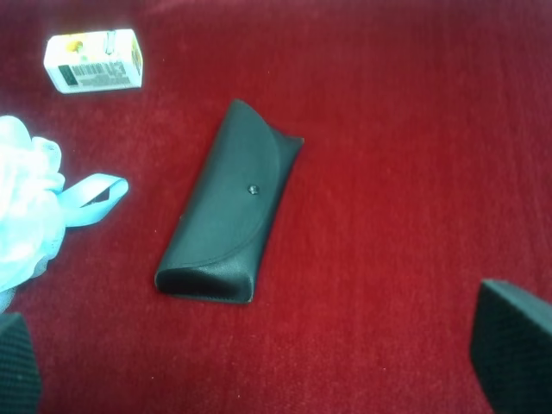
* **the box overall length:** 3.3 inches
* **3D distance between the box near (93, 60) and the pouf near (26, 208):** 6.9 inches
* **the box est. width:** 2.0 inches
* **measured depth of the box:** 18.3 inches
